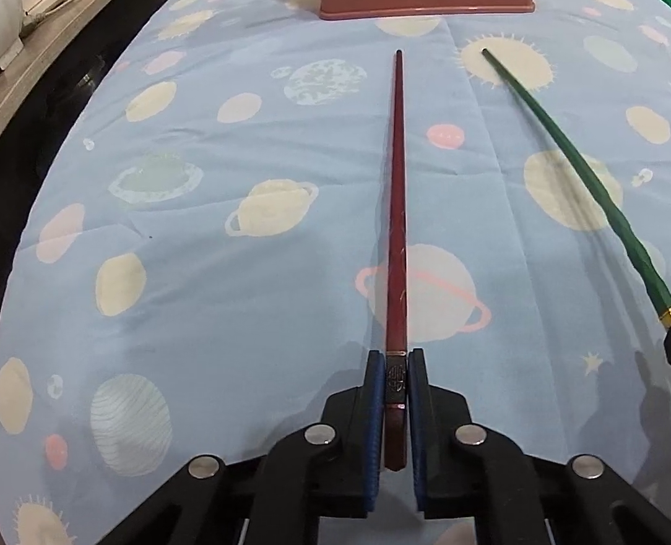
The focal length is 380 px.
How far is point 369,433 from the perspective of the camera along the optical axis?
0.08 m

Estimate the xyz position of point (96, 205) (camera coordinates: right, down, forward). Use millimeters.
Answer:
(-154, -40, 205)

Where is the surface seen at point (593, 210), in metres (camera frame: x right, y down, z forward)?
(0.120, -0.029, 0.148)

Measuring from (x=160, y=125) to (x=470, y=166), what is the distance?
201 mm

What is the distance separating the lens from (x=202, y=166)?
200 mm

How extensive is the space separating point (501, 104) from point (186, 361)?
0.681ft

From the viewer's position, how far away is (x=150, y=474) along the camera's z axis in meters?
0.13

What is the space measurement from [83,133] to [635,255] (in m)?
0.38

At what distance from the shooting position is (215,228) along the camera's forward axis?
0.18 m

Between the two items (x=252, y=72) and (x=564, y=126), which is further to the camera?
(x=252, y=72)

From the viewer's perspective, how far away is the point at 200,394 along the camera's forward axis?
0.468ft

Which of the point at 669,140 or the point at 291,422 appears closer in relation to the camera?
the point at 291,422

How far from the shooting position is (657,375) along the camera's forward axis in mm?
109

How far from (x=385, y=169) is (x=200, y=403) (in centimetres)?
13.4

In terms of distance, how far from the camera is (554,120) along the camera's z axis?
17.5cm

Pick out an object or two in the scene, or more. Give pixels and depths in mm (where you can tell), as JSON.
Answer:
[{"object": "wooden counter", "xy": [54, 21]}, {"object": "light blue cloth", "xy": [208, 157], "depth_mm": 202}, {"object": "dark red chopstick", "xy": [396, 206], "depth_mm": 159}, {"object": "green chopstick", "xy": [574, 164], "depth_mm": 158}]

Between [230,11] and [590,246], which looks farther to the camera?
[230,11]

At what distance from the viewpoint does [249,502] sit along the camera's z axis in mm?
70
